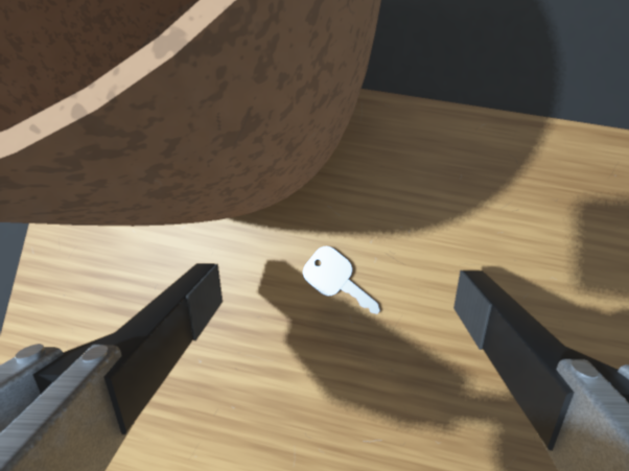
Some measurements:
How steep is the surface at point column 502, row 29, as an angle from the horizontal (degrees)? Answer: 0
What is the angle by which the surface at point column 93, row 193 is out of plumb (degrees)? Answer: 0
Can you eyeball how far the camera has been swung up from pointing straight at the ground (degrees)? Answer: 8
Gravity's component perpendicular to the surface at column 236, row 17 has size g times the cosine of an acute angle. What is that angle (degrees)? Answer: 90
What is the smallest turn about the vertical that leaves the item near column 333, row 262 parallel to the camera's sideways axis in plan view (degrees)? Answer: 39
